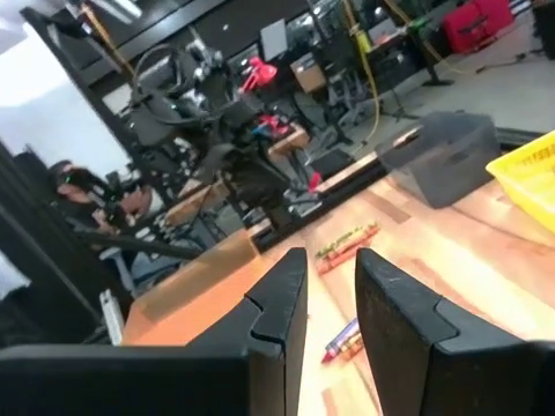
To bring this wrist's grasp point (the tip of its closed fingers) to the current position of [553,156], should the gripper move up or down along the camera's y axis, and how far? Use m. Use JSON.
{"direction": "up", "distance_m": 0.081}

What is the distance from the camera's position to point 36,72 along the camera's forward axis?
108.95 inches

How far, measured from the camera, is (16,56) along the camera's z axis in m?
2.72

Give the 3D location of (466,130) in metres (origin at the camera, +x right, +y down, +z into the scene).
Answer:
(0.304, -0.126, 0.582)

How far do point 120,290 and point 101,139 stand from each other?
2.44 meters

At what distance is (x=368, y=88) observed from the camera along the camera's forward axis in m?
3.91

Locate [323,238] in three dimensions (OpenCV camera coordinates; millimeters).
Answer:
(83, 55, 671)

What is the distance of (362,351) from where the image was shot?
387 millimetres

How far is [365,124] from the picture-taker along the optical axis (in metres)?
3.98

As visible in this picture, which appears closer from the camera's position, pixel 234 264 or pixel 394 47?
pixel 234 264

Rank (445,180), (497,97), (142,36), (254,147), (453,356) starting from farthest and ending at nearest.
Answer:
1. (142,36)
2. (497,97)
3. (254,147)
4. (445,180)
5. (453,356)

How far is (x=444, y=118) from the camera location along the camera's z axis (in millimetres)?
648

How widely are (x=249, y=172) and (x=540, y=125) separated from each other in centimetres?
243.2

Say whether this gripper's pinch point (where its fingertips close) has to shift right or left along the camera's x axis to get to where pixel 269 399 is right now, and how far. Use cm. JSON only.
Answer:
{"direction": "left", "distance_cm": 2.0}

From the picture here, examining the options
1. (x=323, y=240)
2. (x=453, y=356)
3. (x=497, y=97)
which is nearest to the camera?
(x=453, y=356)

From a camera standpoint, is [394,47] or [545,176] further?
[394,47]

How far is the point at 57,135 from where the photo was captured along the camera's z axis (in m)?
2.87

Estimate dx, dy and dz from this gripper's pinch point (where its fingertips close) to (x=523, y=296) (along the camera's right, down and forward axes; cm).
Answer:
(20.8, 6.3, 22.1)

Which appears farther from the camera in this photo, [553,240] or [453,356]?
[553,240]

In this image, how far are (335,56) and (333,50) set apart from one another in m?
0.06

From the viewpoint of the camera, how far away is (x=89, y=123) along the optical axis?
2.89 m

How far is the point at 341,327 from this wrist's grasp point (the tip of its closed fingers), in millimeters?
356

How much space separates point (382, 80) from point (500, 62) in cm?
119.3

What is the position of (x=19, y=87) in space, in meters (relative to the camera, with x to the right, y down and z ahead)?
(-1.808, -0.848, 2.761)

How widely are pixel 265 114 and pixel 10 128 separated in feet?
9.55

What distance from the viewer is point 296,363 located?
7.7 cm

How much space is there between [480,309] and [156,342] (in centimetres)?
45.4
